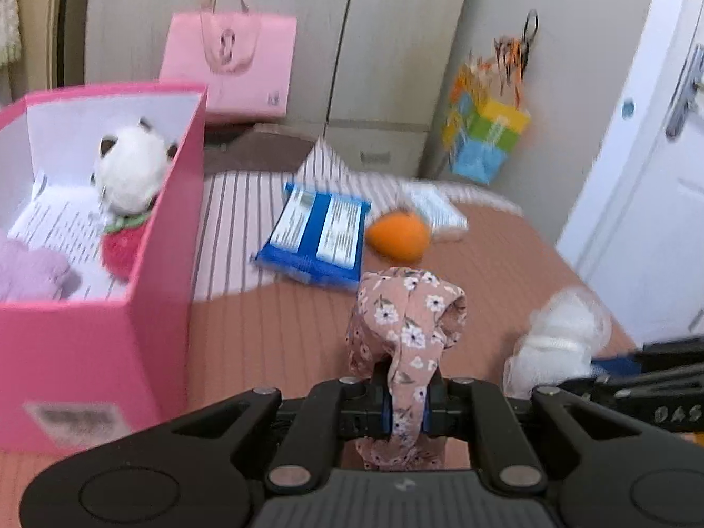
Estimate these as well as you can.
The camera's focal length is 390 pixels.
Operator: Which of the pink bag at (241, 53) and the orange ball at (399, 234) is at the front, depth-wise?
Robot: the orange ball
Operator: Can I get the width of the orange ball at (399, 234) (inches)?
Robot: 1.9 inches
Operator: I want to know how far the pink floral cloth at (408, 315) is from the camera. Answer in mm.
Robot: 119 millimetres
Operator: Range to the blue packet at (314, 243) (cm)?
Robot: 30.2 centimetres
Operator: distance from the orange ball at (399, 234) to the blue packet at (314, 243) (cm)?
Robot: 7.0 centimetres
